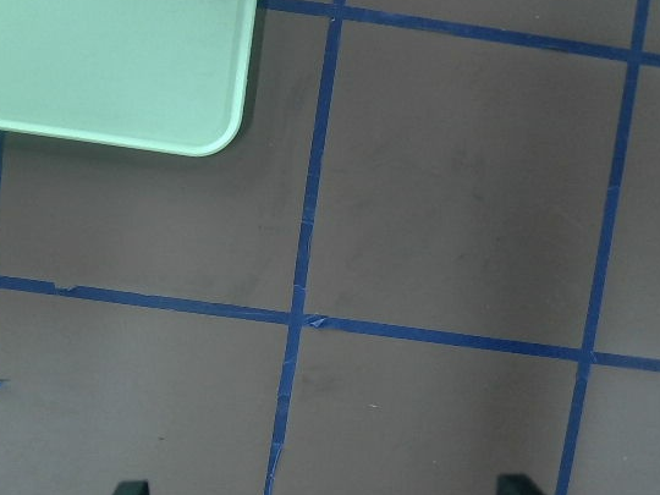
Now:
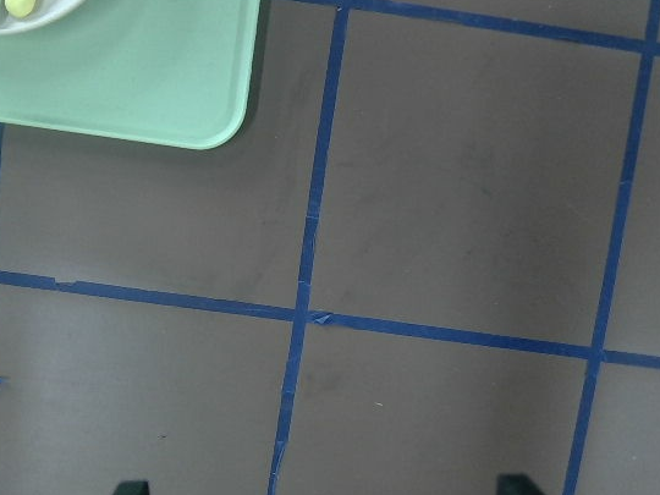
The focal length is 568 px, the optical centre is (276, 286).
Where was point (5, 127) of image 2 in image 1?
[6, 135]
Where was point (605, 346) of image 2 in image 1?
[595, 348]
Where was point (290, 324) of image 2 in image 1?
[285, 327]
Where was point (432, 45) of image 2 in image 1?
[423, 55]
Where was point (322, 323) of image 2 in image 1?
[317, 326]
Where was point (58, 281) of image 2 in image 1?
[57, 286]
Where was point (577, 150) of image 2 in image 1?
[566, 157]
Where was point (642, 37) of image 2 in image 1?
[628, 46]
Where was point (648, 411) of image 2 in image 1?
[638, 412]
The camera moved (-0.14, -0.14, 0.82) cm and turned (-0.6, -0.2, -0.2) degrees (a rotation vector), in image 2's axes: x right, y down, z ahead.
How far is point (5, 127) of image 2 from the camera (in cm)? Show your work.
Match in image 1: (6, 135)
Lens distortion: small
Corrected for the turn = (6, 135) rotated by (0.6, 0.2, 0.2) degrees = (8, 128)
Disparity in x = 8 − 5 = 3 px, too small to triangulate
Depth by eye ≈ 42.4 cm
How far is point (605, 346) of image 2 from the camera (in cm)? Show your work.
Match in image 1: (595, 348)
Lens distortion: small
Corrected for the turn = (595, 348) rotated by (0.6, 0.2, 0.2) degrees = (597, 343)
Disparity in x = 597 − 605 = -8 px, too small to triangulate
Depth by eye ≈ 45.8 cm
